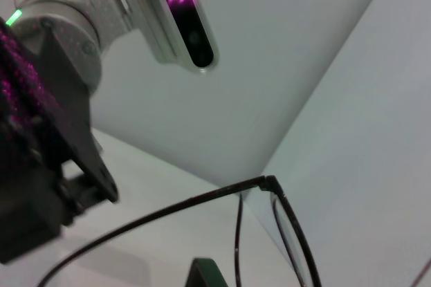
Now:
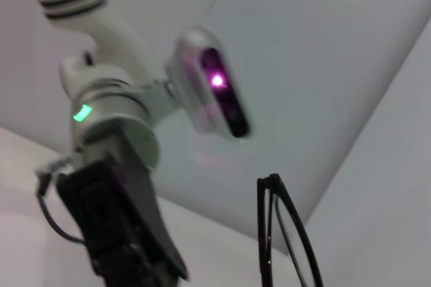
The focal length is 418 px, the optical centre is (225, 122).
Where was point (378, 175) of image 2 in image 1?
[330, 123]
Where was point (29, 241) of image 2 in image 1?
out of view
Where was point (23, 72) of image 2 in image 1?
out of view
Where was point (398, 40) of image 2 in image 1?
out of view
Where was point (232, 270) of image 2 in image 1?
[186, 211]
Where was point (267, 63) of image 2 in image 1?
[227, 7]
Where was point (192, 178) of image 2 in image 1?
[149, 124]
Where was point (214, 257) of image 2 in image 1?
[168, 200]
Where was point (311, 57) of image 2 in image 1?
[272, 4]
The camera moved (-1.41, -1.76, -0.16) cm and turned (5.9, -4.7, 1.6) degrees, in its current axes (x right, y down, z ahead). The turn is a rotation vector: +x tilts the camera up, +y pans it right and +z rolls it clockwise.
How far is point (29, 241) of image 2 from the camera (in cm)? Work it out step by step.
Match in image 1: out of view, so can't triangulate
Estimated depth ≈ 43.3 cm
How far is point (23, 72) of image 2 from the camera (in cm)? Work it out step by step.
Match in image 1: out of view, so can't triangulate
Estimated depth ≈ 62.8 cm
